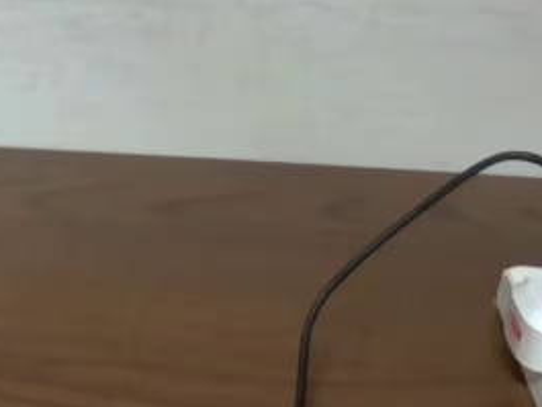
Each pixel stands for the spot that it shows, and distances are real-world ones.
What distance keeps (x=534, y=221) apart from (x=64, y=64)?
0.42 metres

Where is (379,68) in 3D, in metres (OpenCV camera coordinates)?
(0.093, -0.114, 0.580)

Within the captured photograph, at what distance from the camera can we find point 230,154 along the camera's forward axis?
62.5 cm

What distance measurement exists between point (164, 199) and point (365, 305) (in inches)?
8.33

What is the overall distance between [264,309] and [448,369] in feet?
0.39

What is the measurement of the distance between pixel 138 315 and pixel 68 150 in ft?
0.92

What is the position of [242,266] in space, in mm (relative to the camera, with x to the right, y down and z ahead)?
(-20, 45, 463)

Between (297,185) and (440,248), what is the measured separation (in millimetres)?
149

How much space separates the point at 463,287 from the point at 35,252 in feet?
0.99

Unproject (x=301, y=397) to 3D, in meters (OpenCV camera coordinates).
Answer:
(0.016, 0.102, 0.340)

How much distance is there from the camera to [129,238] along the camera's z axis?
0.50 metres

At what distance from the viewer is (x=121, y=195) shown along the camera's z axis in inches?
22.10

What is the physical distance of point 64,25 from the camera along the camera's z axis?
1.917 ft

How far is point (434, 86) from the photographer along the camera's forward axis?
0.58 meters

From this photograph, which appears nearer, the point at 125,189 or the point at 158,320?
the point at 158,320

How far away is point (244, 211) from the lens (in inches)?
21.16

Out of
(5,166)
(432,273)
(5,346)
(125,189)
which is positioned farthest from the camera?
(5,166)

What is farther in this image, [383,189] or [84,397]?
[383,189]

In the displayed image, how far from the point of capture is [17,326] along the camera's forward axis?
398 millimetres

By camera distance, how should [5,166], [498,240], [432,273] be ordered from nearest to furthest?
[432,273] → [498,240] → [5,166]

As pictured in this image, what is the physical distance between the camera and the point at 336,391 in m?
0.35

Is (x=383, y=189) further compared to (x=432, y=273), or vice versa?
(x=383, y=189)

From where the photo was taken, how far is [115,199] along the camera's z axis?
1.815 ft
